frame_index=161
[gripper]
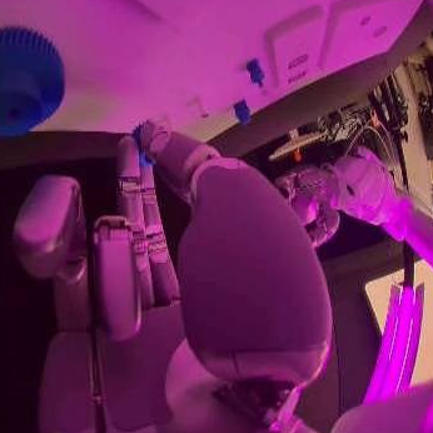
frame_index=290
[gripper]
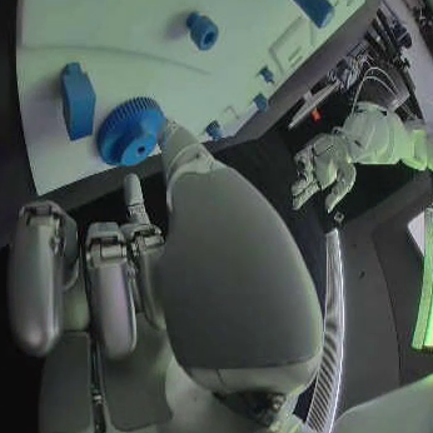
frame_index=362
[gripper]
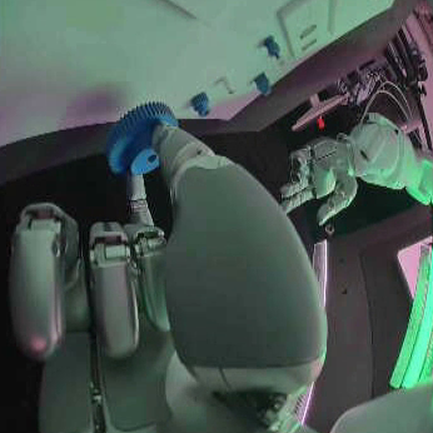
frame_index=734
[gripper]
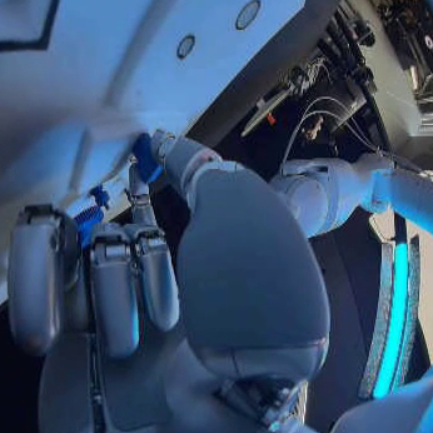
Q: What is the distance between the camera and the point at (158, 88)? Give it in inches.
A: 3.2 in
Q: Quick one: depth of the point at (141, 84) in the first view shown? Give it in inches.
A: 4.2 in
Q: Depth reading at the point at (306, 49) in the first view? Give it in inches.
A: 5.2 in
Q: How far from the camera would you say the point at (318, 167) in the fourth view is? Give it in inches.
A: 10.4 in
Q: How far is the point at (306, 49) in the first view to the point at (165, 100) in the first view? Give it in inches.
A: 6.0 in
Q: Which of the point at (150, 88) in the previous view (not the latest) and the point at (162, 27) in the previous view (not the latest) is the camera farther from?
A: the point at (150, 88) in the previous view (not the latest)
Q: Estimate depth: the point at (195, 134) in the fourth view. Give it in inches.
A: 10.7 in
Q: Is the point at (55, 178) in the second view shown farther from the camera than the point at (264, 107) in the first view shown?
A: no
